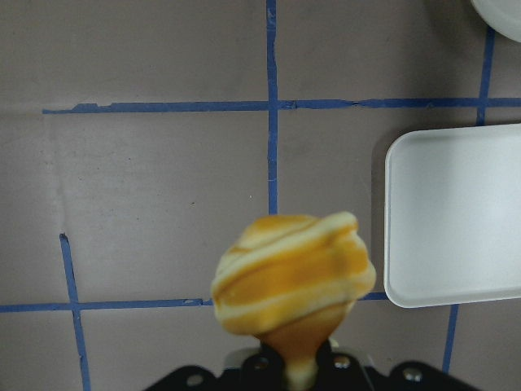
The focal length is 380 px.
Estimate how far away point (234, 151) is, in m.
0.428
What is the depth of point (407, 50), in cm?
40.8
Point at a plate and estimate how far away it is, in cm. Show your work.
Location: (453, 250)
Endpoints: (452, 129), (452, 303)
Size in the image = 303 - 129 = 174 px
True size ≈ 22.2 cm
Distance from the camera = focal length · true size / size in the image = 380 · 22.2 / 174 = 48.5 cm
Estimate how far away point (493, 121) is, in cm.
43.2
